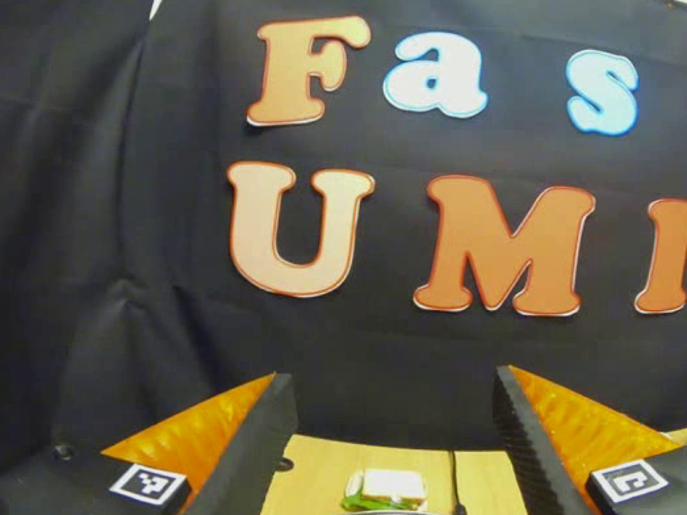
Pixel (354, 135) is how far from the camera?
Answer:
72.3 cm
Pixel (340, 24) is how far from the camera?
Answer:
69.5 cm
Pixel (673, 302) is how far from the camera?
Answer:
60.4 cm
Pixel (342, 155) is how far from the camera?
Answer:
73.4 cm
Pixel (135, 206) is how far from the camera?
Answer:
84.4 cm
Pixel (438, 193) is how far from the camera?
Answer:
69.2 cm
